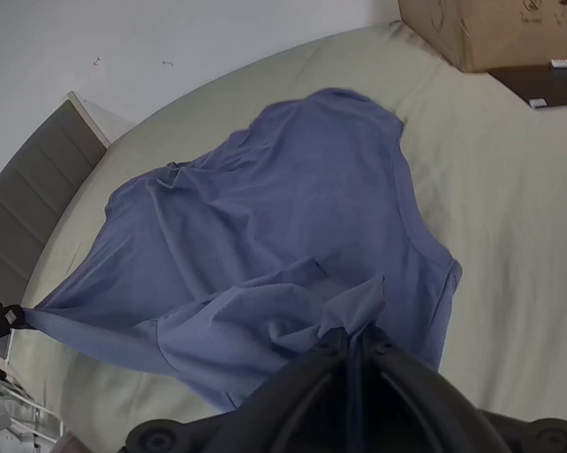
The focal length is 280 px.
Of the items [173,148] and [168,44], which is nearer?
[173,148]

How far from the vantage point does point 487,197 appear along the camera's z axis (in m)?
0.21

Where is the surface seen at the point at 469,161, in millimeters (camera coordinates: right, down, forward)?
(204, -75, 251)

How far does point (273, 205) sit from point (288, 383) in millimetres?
250

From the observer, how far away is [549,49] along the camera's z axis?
267 millimetres

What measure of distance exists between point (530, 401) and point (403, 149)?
0.30 m

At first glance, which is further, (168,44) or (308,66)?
(168,44)

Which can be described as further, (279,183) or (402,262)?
(279,183)

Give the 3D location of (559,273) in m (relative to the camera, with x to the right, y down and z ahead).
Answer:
(0.220, 0.043, 0.141)

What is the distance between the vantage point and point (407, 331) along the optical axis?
17.5 centimetres

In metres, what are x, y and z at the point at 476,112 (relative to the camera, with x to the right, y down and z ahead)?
(0.261, -0.162, 0.293)

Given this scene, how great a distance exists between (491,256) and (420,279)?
0.225 ft

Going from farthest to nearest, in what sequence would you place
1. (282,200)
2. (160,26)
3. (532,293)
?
(160,26)
(282,200)
(532,293)

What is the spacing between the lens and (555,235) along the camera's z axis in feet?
0.52

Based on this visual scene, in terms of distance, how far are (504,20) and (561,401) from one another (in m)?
0.55

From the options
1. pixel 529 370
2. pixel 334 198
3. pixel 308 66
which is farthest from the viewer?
pixel 308 66

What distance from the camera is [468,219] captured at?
213 mm

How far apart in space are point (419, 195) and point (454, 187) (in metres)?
0.04

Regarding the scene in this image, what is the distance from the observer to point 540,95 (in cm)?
25.9

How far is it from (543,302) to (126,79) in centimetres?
149.8

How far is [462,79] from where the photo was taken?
14.06 inches

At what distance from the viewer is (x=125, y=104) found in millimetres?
1145

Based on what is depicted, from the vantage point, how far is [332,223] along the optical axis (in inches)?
10.37
